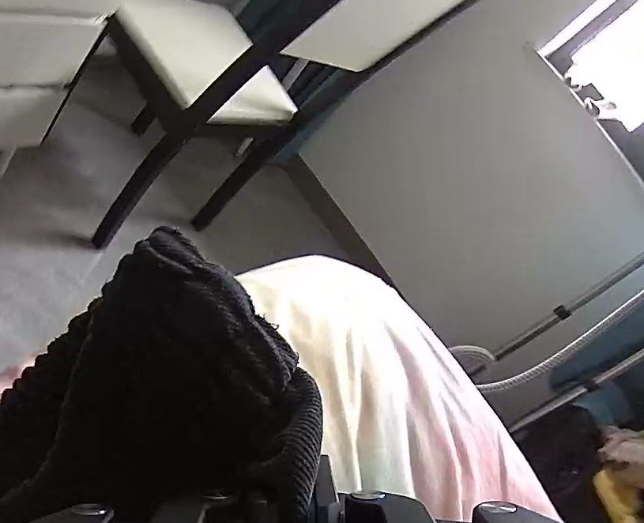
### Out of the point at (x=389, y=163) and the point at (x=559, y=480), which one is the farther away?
It's the point at (x=389, y=163).

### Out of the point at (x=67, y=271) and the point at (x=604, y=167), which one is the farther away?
It's the point at (x=604, y=167).

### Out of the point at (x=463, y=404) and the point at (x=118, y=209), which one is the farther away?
It's the point at (x=118, y=209).

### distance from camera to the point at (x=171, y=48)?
The point at (x=171, y=48) sits about 1056 mm away.

